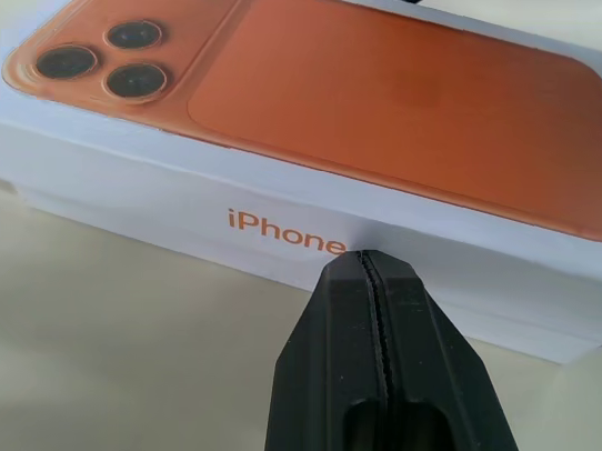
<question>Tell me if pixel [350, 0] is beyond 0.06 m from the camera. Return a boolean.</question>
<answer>True</answer>
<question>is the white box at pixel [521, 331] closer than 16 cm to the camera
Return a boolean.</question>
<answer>True</answer>
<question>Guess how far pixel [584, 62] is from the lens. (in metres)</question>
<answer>0.129 m</answer>
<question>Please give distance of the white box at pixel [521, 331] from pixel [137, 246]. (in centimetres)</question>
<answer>11.3 cm</answer>
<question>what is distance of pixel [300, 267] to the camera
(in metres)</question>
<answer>0.114 m</answer>
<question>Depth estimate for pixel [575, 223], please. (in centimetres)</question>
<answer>9.1 cm</answer>
